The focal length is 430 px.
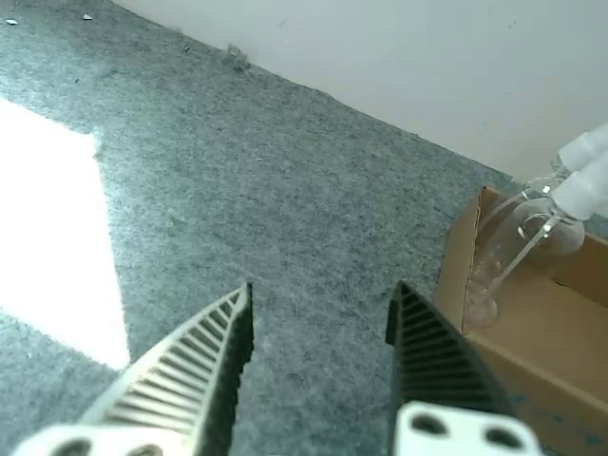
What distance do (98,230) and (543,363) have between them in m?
0.364

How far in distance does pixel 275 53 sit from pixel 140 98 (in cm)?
19.9

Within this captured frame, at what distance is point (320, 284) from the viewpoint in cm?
34.2

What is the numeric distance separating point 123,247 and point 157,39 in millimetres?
309

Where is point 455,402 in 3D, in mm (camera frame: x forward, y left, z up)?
(82, -29, -33)

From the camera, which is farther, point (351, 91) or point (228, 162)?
point (351, 91)

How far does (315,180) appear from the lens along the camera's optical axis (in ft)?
1.377

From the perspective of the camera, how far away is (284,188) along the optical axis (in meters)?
0.401

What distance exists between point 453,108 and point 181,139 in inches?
12.70

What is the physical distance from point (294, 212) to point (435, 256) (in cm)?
13.6

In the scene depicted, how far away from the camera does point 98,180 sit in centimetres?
35.0

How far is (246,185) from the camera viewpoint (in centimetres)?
39.1

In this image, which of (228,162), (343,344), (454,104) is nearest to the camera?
(343,344)

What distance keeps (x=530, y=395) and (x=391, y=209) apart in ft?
0.667

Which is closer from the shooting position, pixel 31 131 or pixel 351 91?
pixel 31 131

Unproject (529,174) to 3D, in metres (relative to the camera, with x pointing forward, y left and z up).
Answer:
(0.539, -0.284, 0.072)

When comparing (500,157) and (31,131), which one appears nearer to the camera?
(31,131)

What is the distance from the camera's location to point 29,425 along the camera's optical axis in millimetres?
227

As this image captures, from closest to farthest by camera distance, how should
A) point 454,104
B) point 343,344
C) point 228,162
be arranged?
1. point 343,344
2. point 228,162
3. point 454,104

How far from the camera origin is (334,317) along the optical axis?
1.069 feet

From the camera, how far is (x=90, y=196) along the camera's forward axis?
1.112 feet

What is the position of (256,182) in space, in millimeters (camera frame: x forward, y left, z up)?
(397, 42, 45)

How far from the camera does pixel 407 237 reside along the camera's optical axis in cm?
40.1
